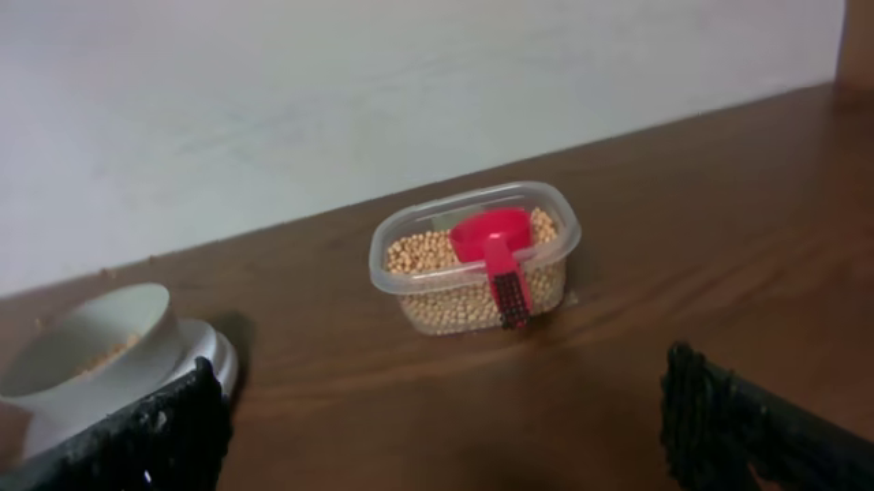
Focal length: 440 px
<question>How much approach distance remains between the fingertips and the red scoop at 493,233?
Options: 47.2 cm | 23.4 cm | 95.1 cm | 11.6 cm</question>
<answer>23.4 cm</answer>
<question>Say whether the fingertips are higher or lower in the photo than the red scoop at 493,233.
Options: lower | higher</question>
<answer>lower</answer>
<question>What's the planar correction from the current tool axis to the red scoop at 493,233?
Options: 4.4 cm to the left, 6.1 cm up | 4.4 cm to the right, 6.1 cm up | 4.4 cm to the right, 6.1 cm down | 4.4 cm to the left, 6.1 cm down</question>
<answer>4.4 cm to the right, 6.1 cm down</answer>
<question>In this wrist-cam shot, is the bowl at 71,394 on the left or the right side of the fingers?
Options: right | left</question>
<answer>left</answer>
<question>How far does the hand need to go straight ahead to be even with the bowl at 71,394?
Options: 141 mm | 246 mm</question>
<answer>141 mm</answer>
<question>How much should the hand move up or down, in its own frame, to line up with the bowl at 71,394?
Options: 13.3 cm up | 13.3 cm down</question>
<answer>13.3 cm down</answer>
